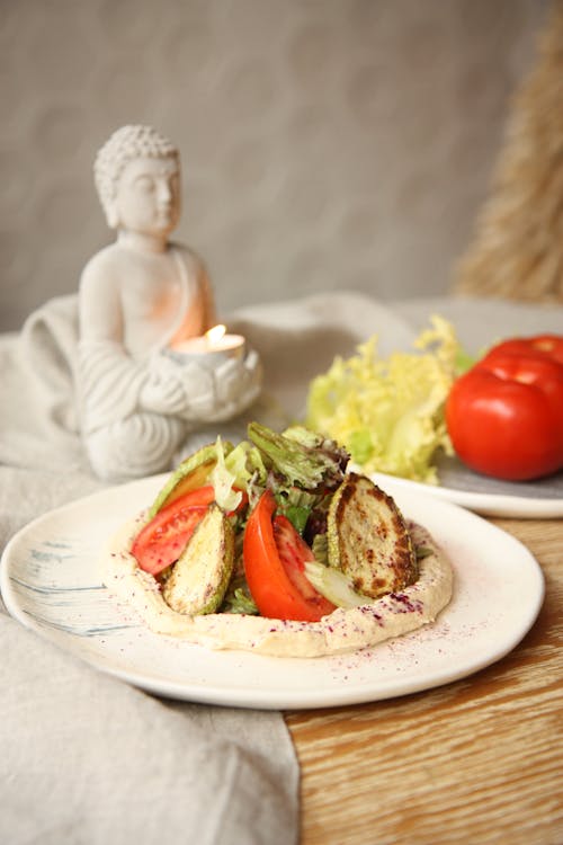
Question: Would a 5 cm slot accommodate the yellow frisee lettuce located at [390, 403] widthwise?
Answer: No.

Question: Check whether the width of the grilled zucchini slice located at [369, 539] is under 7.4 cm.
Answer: Yes.

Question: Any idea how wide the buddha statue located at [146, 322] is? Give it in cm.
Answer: 10.4 cm.

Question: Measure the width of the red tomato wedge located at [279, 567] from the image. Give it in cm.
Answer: 3.2 cm.

